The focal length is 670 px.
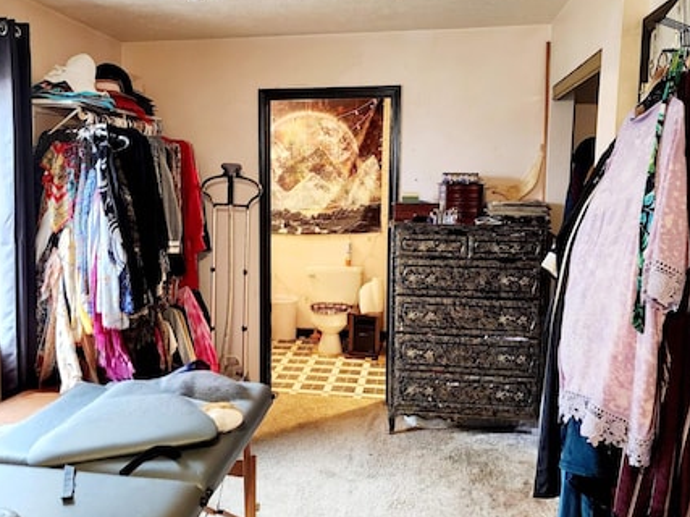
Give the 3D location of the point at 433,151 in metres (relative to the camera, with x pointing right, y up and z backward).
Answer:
(0.53, 0.65, -4.10)

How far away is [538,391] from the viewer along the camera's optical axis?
3.70 meters

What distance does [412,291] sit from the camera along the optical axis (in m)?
3.68

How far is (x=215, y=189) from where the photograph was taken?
4.26m

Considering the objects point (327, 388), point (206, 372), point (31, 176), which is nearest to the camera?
point (206, 372)

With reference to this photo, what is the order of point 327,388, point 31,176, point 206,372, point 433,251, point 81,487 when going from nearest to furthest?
point 81,487 → point 206,372 → point 31,176 → point 433,251 → point 327,388

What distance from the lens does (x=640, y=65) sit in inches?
90.4

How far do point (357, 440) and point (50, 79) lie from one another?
2.45m

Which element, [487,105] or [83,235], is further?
[487,105]

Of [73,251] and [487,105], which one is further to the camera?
[487,105]

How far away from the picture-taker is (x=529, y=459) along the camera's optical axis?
3.48m

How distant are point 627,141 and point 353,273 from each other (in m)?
3.99

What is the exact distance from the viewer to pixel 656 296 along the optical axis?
154 centimetres

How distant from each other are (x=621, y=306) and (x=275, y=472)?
207 cm

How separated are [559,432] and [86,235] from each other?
7.33 ft

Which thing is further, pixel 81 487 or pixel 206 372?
pixel 206 372

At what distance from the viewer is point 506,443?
369 centimetres

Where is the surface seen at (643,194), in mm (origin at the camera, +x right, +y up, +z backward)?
(700, 150, -1647)

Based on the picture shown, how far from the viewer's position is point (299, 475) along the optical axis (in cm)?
320

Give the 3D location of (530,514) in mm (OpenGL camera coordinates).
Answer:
(782, -1084, -2903)

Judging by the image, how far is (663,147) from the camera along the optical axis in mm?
1625

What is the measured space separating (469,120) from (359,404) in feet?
6.20

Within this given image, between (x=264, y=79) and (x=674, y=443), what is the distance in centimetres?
323
